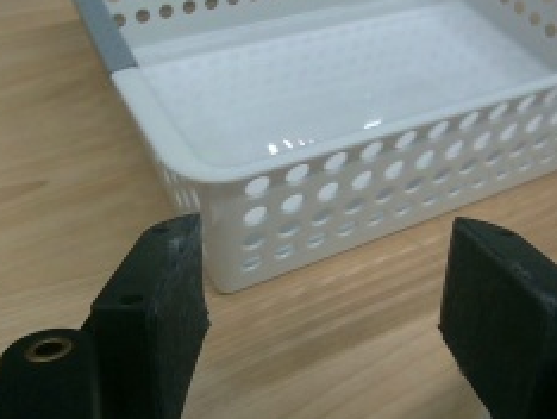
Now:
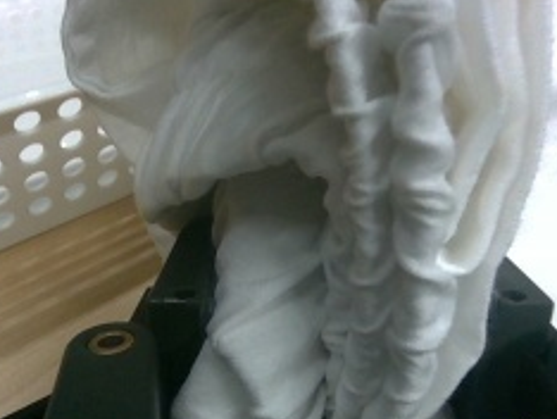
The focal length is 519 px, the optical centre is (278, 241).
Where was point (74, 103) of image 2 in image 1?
[377, 146]
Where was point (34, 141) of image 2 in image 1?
[334, 180]
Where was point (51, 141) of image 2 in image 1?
[346, 181]
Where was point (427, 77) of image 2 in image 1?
out of view
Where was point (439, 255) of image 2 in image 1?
out of view
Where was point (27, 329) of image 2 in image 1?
[295, 356]
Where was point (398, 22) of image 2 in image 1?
out of view
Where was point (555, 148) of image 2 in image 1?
out of view
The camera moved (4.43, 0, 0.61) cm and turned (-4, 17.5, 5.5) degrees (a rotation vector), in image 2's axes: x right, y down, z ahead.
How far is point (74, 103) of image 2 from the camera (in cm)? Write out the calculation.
Match in image 1: (377, 146)
Lens distortion: small
Without the rotation = (377, 146) rotated by (4, -17.5, -5.5) degrees = (206, 107)
Parallax in x = 206 − 74 = 132 px
Pixels from centre = 206 − 278 = -72 px
Depth = (focal length × move right − pixels from centre × move ahead) ÷ parallax = (519 × 4.43 − (-72) × 0.61) ÷ 132 = (2299.17 − (-43.92)) ÷ 132 = 2343.09 ÷ 132 = 17.8 cm
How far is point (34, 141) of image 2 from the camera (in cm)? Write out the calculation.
Match in image 1: (334, 180)
Lens distortion: small
Without the rotation = (334, 180) rotated by (4, -17.5, -5.5) degrees = (166, 144)
Parallax in x = 166 − 34 = 132 px
Pixels from centre = 166 − 278 = -112 px
Depth = (focal length × move right − pixels from centre × move ahead) ÷ parallax = (519 × 4.43 − (-112) × 0.61) ÷ 132 = (2299.17 − (-68.32)) ÷ 132 = 2367.49 ÷ 132 = 17.9 cm
